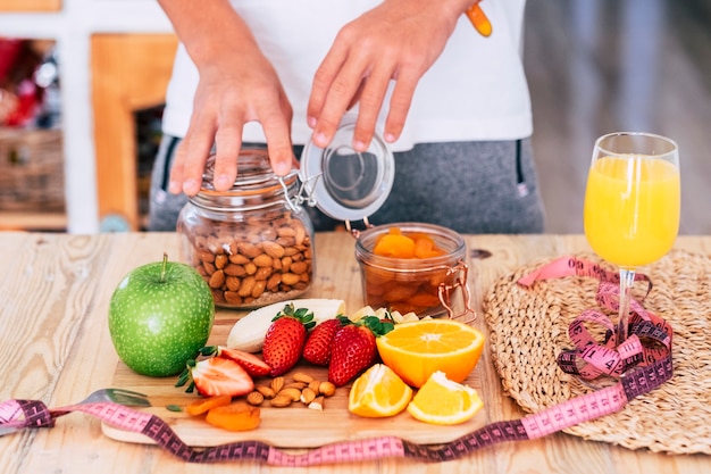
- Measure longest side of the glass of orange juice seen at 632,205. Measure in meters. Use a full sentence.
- End to end, the glass of orange juice seen at 632,205 spans about 0.16 metres.
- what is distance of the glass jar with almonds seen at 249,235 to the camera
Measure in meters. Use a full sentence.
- The glass jar with almonds seen at 249,235 has a depth from the camera of 1.29 metres.
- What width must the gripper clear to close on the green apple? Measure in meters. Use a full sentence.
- The true width of the green apple is 0.08 metres.
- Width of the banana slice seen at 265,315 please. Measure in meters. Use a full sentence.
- The breadth of the banana slice seen at 265,315 is about 0.03 metres.
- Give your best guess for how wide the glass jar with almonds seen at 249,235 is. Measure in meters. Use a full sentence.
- Width-wise, the glass jar with almonds seen at 249,235 comes in at 0.11 metres.
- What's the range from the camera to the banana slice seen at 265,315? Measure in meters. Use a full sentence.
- Seen from the camera, the banana slice seen at 265,315 lies at a depth of 1.24 metres.
